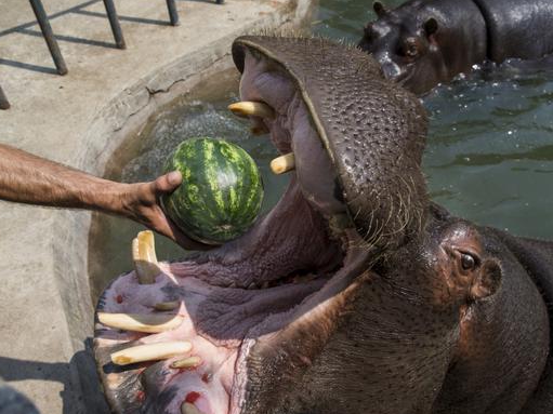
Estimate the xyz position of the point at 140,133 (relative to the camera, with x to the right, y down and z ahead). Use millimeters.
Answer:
(-1037, -560, 4862)

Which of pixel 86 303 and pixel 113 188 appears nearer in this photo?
pixel 113 188

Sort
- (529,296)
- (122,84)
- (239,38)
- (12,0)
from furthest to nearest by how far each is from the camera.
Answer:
1. (12,0)
2. (122,84)
3. (529,296)
4. (239,38)

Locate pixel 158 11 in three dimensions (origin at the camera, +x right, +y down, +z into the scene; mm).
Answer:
(-1039, -1728, 5651)

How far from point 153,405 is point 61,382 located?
3.02 feet

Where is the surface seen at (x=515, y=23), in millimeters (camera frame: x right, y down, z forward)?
(2316, -1781, 6073)

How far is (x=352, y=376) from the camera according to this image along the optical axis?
81.2 inches

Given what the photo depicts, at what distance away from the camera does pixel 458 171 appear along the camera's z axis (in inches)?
192

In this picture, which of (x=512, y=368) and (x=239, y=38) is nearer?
(x=239, y=38)

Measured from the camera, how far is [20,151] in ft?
8.34

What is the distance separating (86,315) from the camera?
10.6ft

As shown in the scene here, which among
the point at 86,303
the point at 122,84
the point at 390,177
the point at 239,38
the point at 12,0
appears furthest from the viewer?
the point at 12,0

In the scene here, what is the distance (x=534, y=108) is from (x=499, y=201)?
141 centimetres

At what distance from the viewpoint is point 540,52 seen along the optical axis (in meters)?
6.12

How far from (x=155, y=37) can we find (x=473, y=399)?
13.2 ft

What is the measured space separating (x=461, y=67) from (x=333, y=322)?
189 inches

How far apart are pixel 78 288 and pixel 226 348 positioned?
158 cm

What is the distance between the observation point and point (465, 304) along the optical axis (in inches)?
82.1

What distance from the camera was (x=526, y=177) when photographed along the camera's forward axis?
4.79 meters

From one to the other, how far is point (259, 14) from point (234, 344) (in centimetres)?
421

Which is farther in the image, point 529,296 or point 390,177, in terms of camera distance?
point 529,296

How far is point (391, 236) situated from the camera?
64.2 inches

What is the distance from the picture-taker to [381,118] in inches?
62.2
